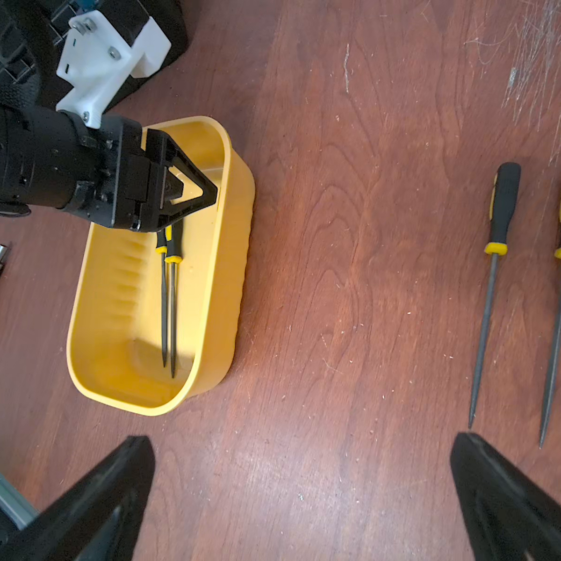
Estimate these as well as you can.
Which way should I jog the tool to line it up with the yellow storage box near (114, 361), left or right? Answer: left
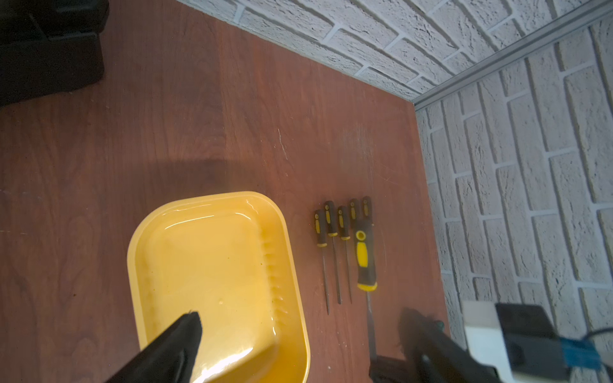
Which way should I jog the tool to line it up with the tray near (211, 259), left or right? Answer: left
